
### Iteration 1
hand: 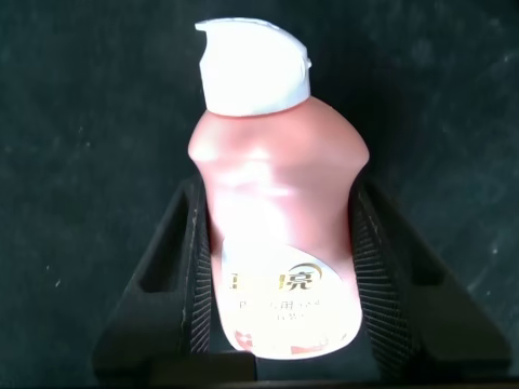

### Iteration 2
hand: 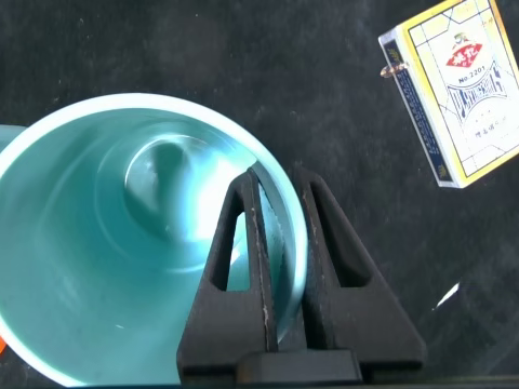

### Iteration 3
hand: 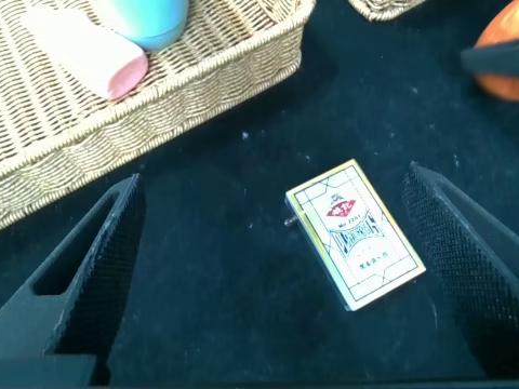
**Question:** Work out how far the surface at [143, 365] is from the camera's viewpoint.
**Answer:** 24.4 centimetres

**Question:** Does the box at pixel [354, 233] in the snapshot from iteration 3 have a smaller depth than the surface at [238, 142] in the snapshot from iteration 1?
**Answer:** No

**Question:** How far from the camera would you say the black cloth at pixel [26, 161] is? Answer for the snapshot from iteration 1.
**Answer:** 11.0 centimetres

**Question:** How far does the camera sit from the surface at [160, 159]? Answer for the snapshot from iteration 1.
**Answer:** 11.6 centimetres

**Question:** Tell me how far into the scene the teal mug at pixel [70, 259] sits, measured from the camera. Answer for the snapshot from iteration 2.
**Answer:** 10.9 centimetres

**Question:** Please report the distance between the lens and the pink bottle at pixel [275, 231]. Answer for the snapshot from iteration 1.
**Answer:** 10.3 centimetres

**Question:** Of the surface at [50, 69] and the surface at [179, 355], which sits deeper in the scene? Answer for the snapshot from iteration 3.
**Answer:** The surface at [50, 69]

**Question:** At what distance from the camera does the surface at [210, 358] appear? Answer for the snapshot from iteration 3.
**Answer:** 24.6 centimetres

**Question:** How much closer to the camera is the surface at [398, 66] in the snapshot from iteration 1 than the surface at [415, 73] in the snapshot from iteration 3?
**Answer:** 21.3 centimetres

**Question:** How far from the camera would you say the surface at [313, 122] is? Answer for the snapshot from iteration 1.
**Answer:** 9.1 centimetres

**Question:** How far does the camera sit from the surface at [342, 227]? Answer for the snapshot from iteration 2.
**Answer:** 8.9 centimetres

